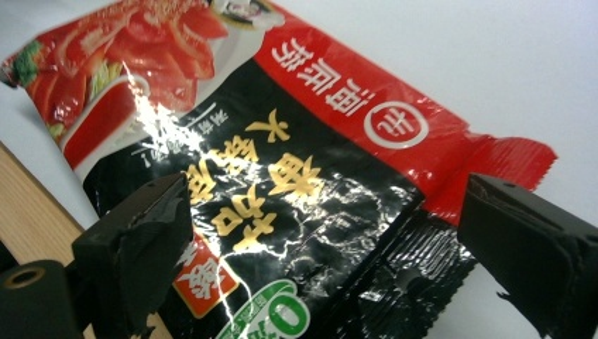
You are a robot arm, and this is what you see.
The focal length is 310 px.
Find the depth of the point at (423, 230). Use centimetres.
12.0 centimetres
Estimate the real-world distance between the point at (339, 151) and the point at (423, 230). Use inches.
1.8 inches
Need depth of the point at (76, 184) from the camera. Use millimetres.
160 millimetres
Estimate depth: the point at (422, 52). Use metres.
0.206 metres
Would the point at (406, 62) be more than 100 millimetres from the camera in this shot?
yes
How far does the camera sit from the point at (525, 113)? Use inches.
7.2 inches
